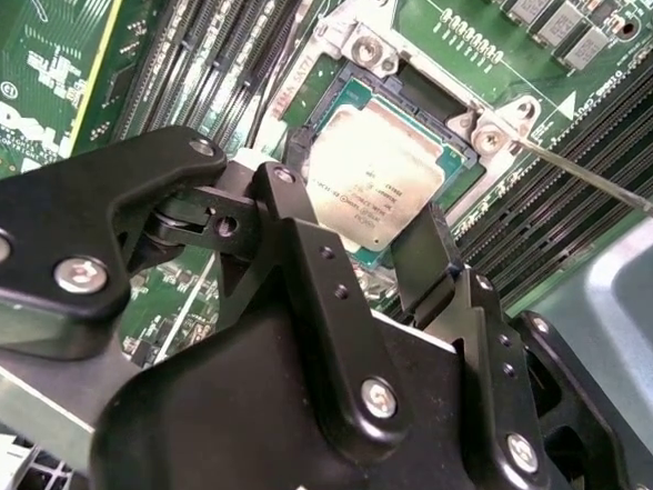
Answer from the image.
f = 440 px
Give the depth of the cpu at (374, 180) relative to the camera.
about 14.2 centimeters

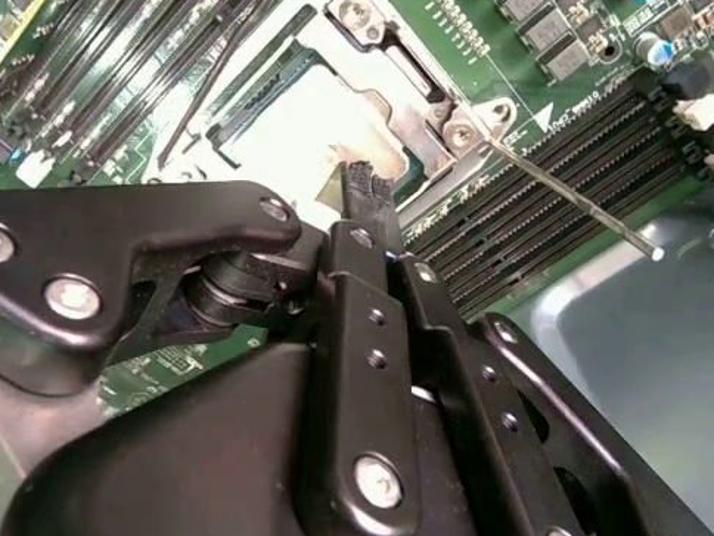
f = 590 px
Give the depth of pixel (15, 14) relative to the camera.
about 15.8 centimeters

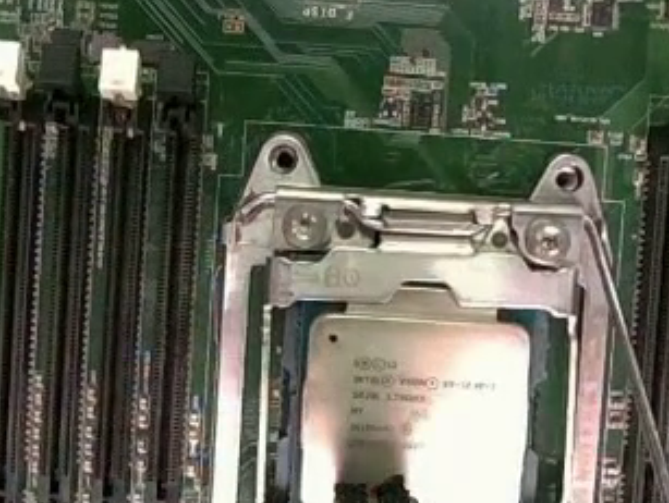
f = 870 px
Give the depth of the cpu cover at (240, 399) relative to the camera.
about 16.8 centimeters

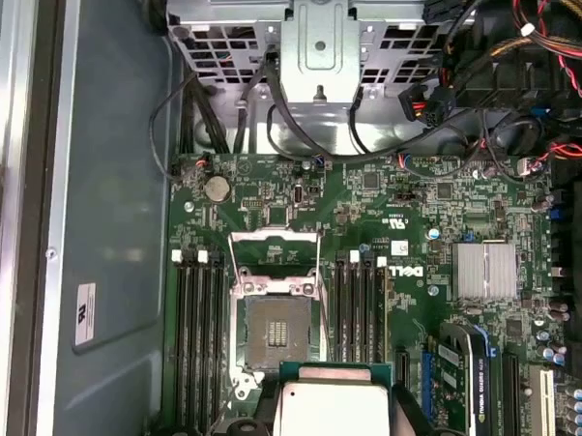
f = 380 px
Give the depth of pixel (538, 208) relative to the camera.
about 29.6 centimeters

